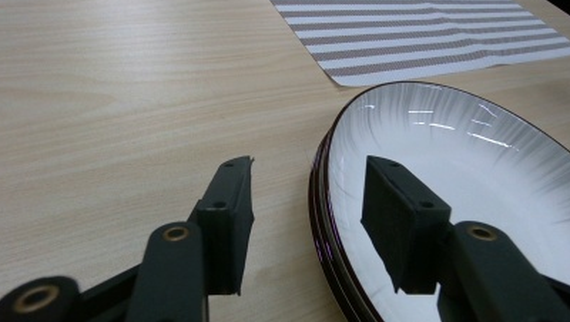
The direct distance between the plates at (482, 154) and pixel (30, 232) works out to 267 mm.
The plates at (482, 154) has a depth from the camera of 215 mm.
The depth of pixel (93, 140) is 174 mm.
